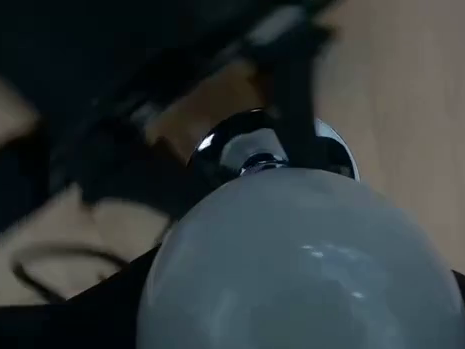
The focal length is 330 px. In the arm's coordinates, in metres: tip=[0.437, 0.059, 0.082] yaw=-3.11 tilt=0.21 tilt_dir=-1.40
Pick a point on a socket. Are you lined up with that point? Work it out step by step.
Socket: at (267, 150)
Where the gripper would land: (277, 237)
Offset right in the picture ≈ -0.002 m
Offset up in the picture ≈ 0.026 m
Picture right, in the arm's axes = (cos(yaw), sin(yaw)) = (cos(-3.11), sin(-3.11)) = (-1.000, -0.032)
Picture up, in the arm's axes = (-sin(yaw), cos(yaw)) = (0.032, -1.000)
Move = offset right × picture right + offset up × picture up = -0.002 × (-1.000, -0.032) + 0.026 × (0.032, -1.000) = (0.003, -0.026) m
Target = tip + move = (0.437, 0.059) + (0.003, -0.026) = (0.440, 0.033) m
Length of the move = √(0.003² + (-0.026)²) = 0.026 m
Lined up (within 0.02 m)? 0.026 ≥ 0.02, so no
